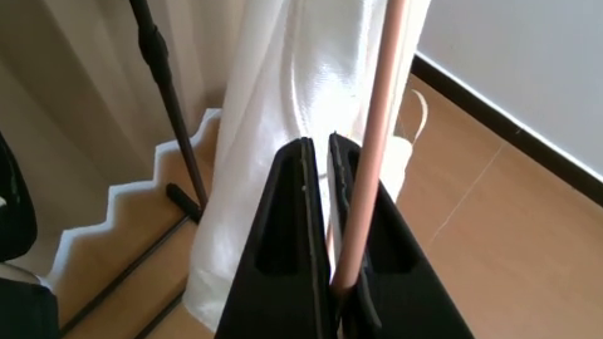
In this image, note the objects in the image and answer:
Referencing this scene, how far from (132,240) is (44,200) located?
295 mm

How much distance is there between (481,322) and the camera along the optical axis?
1.193 meters

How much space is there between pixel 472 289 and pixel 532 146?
1.799 feet

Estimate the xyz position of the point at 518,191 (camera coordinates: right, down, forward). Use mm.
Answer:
(728, 73, 1391)

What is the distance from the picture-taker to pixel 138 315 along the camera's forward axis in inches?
44.86

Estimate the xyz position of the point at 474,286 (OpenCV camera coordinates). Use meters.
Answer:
(0.519, 0.354, 1.241)

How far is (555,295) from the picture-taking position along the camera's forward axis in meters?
1.235

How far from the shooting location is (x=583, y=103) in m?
1.207

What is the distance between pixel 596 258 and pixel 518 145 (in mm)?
427

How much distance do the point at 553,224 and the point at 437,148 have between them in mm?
435

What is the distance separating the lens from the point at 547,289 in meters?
1.244

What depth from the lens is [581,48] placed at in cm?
112.1

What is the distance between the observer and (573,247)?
1.304 metres

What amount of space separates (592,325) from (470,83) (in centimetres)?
83.6

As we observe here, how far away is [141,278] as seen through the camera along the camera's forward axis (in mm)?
1184

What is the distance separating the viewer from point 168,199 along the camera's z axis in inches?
51.65

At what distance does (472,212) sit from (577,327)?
1.390ft

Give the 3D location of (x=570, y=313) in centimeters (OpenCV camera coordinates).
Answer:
(79.0, 42.3, 121.3)
